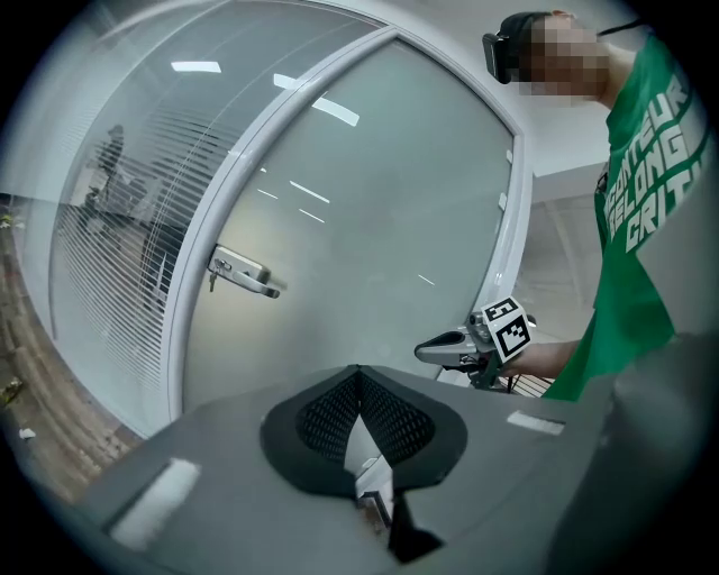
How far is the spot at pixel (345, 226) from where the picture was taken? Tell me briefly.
The spot at pixel (345, 226) is at a depth of 0.444 m.
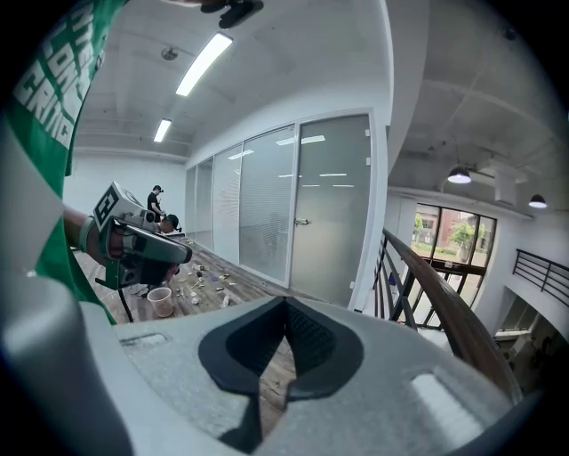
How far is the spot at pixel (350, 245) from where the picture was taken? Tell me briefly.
The spot at pixel (350, 245) is at a depth of 1.408 m.
